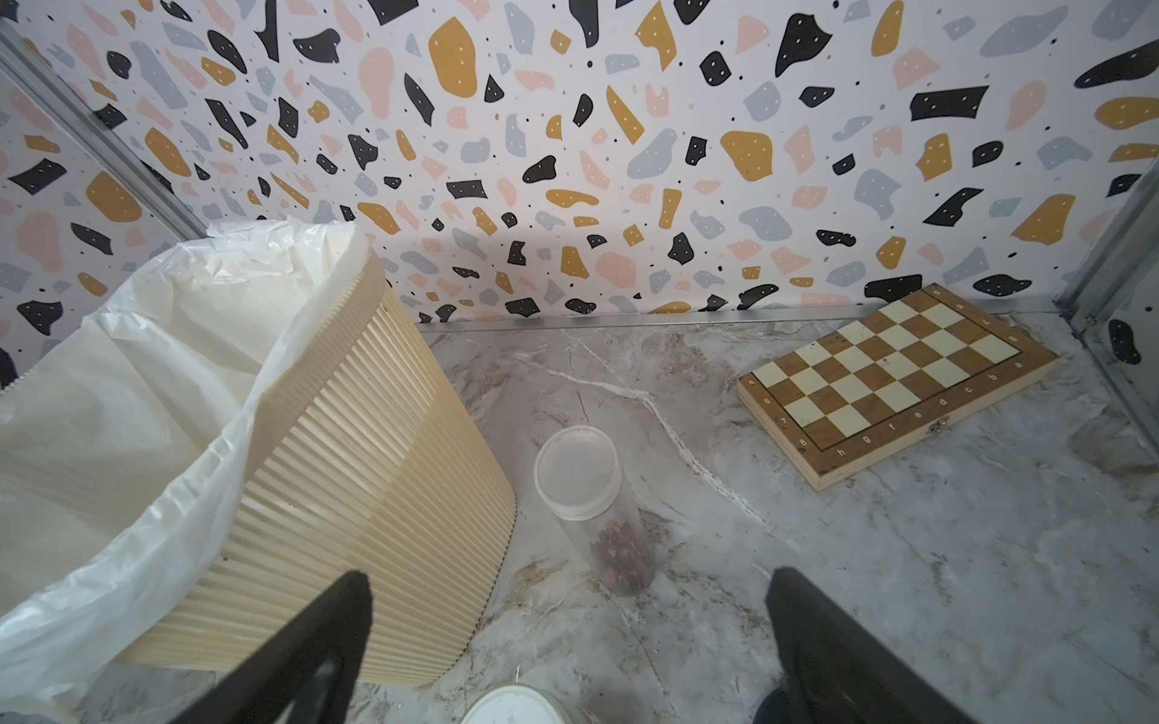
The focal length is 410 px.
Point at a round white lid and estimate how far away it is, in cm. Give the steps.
Position in the image: (577, 461)
Opposite edges: (563, 430), (592, 517)
Apparent span = sqrt((592 - 563)**2 + (517 - 430)**2) = 92 px
Physical span ~ 5.6 cm
Distance from the camera = focal length * physical span / apparent span = 410 * 5.6 / 92 = 25.0 cm
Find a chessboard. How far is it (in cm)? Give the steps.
Position in the image: (923, 363)
Opposite edges: (773, 437), (1003, 322)
Apparent span = sqrt((1003 - 773)**2 + (437 - 322)**2) = 257 px
Physical span ~ 24.1 cm
Distance from the camera = focal length * physical span / apparent span = 410 * 24.1 / 257 = 38.4 cm
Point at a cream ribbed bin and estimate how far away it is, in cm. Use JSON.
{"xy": [376, 484], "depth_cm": 24.7}
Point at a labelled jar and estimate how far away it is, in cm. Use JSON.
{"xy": [589, 499], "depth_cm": 23.8}
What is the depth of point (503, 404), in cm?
54.7
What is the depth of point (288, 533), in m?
0.201
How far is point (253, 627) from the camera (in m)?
0.203
